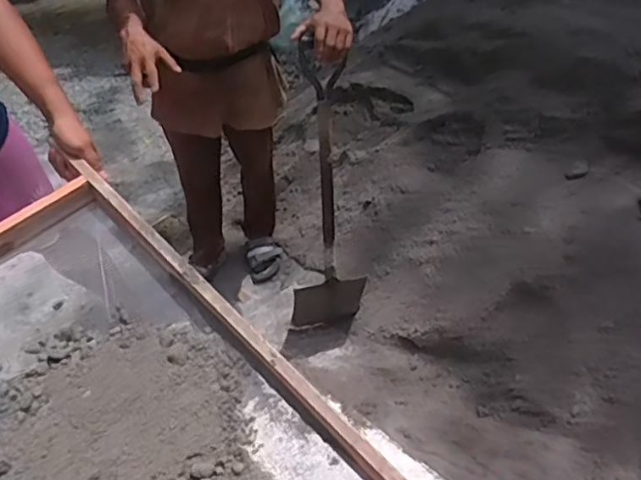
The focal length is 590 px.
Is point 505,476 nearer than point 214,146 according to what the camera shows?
Yes

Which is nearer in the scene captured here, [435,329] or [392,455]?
[392,455]

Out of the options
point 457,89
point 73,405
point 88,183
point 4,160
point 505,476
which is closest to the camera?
point 73,405

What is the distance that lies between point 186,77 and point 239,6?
0.761 feet

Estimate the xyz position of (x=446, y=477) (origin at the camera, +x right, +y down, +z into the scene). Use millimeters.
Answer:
(331, 626, 1575)

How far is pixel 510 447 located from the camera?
1671mm

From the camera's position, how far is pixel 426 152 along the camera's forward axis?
2084 millimetres

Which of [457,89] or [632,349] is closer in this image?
[632,349]

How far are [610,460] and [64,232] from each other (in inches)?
66.61

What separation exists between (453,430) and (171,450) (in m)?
1.12

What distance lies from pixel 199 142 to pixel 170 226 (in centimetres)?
72.7

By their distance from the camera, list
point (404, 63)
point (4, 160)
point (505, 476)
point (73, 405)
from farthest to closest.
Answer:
1. point (404, 63)
2. point (505, 476)
3. point (4, 160)
4. point (73, 405)

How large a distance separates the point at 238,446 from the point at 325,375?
3.412ft

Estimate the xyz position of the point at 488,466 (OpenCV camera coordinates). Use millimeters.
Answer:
(459, 618, 1634)

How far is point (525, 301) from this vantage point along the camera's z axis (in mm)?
1755

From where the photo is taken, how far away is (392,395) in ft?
5.83

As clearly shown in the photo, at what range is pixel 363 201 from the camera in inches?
82.32

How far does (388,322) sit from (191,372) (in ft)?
3.76

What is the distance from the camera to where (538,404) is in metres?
1.71

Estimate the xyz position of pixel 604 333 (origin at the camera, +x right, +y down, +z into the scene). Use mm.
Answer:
(814, 269, 1720)

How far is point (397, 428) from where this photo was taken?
1688mm

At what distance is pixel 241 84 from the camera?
5.227 ft

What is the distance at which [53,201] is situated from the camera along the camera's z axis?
3.238 feet
